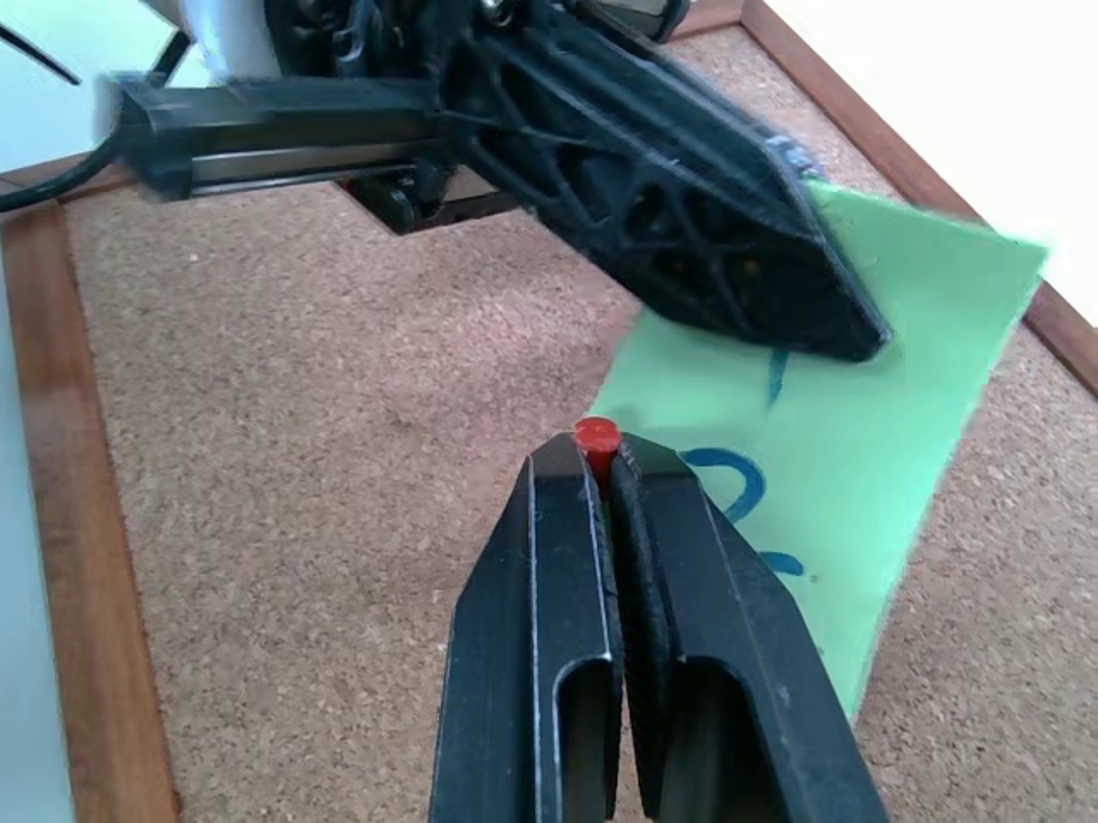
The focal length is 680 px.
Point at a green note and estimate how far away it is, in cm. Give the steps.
Location: (829, 450)
Endpoints: (623, 344), (937, 478)
Size in the image = sqrt((937 - 623)^2 + (478 - 344)^2) = 341 px
Real size: about 4.9 cm
Distance from the camera = focal length * real size / size in the image = 680 * 4.9 / 341 = 9.8 cm
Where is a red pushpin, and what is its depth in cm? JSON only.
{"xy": [596, 436], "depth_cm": 9.6}
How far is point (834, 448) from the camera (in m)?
0.10
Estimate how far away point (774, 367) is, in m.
0.10
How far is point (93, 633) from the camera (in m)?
0.16
